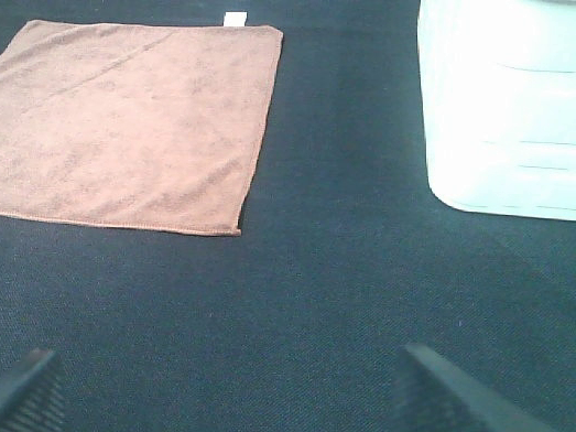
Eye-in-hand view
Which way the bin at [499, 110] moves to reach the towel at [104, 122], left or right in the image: left.
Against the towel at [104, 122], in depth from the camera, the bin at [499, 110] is closer.
